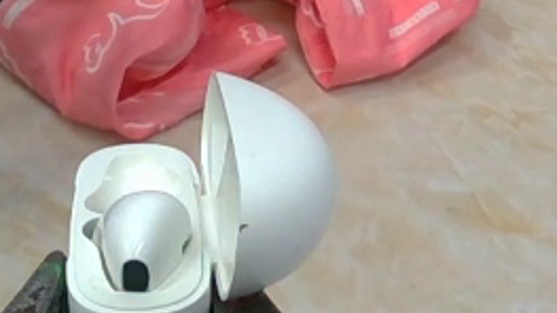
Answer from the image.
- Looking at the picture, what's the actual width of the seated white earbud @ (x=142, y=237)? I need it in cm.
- 1.3 centimeters.
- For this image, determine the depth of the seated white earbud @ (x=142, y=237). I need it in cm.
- 11.4 centimeters.
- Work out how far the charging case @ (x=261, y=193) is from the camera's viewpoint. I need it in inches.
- 4.3 inches.
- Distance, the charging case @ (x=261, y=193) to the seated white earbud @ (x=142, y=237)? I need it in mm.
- 18 millimeters.
